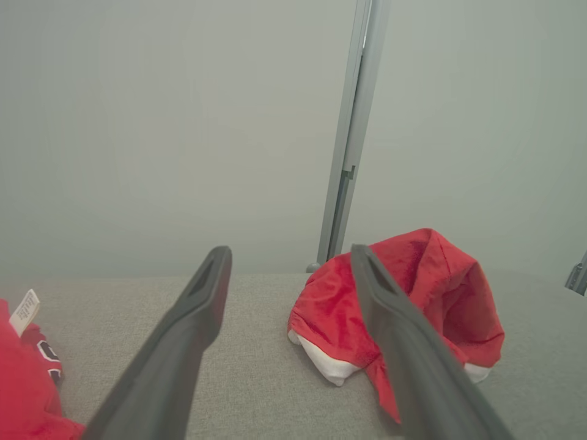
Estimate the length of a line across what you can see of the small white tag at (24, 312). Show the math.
Physical span ≈ 3.1 cm
Opposite edges: (14, 328), (36, 296)
Apparent span = √((36 - 14)² + (328 - 296)²) = 39 px
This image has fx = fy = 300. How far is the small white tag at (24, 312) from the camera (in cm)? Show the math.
Distance from the camera = focal length · physical span / apparent span = 300 · 3.1 / 39 = 23.8 cm
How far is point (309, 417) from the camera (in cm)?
23.5
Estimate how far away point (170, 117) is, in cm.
57.1
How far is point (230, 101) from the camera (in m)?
0.59
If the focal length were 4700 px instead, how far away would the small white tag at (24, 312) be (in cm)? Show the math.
Distance from the camera = focal length · physical span / apparent span = 4700 · 3.1 / 39 = 373.6 cm
